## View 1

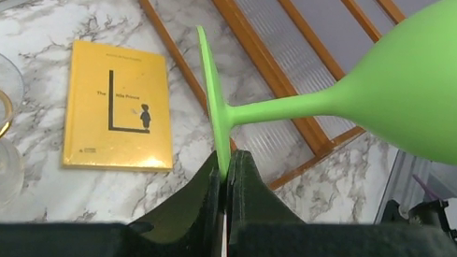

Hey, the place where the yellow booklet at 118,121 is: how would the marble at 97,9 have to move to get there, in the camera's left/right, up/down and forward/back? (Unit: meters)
Right by 0.08 m / down by 0.20 m / back by 0.11 m.

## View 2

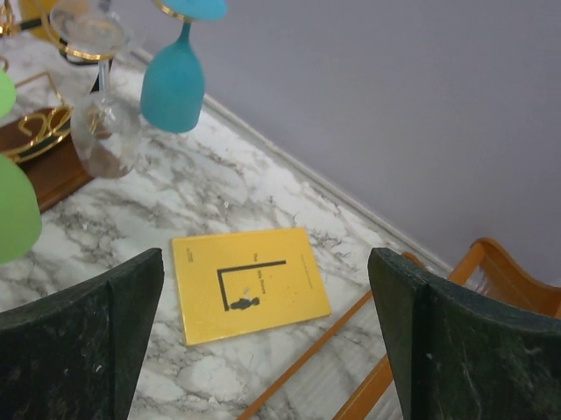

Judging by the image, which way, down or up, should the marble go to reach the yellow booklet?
Down.

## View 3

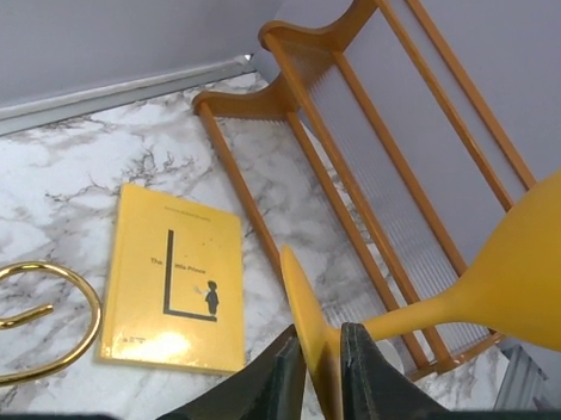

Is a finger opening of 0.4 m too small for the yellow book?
No.

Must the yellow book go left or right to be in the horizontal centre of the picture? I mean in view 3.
Right.

